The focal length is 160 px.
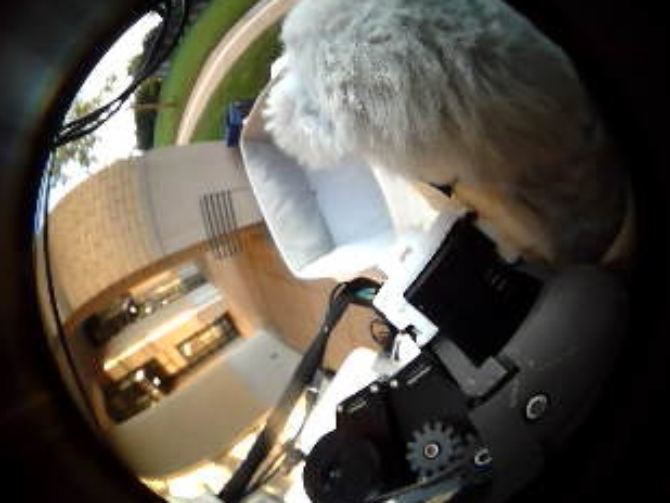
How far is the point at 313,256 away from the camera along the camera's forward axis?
368 mm

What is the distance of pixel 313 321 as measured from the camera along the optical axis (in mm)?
2185

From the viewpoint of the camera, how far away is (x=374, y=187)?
315mm

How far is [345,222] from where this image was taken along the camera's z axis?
0.38 meters

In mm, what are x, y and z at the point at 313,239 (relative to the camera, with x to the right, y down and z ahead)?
(-50, -28, 379)

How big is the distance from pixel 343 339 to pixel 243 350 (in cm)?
293.0

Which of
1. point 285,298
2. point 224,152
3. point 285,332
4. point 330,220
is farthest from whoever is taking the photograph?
point 285,332

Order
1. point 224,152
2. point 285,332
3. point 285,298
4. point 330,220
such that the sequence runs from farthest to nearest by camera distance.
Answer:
1. point 285,332
2. point 285,298
3. point 224,152
4. point 330,220

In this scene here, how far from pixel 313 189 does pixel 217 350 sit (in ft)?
18.25

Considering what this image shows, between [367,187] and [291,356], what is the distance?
3.74 meters

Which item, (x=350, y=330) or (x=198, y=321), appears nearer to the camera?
(x=350, y=330)

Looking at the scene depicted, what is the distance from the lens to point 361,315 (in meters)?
1.60

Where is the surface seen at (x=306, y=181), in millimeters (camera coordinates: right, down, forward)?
(-73, -183, 402)

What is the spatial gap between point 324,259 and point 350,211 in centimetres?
12.4

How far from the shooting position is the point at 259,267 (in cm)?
253.9

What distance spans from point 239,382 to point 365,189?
13.310 feet

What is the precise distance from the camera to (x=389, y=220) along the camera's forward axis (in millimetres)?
323

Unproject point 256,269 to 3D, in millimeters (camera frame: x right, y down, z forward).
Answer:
(-1325, 319, 2631)

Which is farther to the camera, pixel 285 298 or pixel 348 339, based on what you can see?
pixel 285 298

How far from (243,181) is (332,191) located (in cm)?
129.8

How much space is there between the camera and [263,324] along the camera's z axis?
3.63 metres

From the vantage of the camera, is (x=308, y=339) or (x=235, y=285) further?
(x=235, y=285)

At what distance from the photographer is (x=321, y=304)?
190.0 cm
